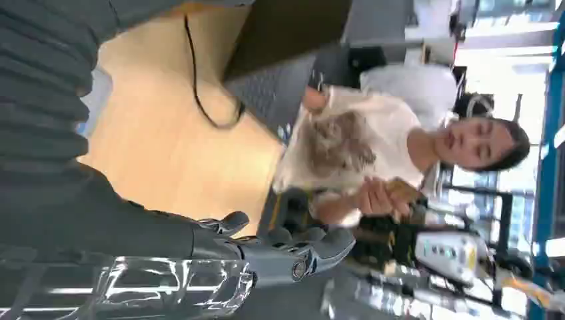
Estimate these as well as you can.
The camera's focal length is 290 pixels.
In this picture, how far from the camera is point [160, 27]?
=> about 378 millimetres
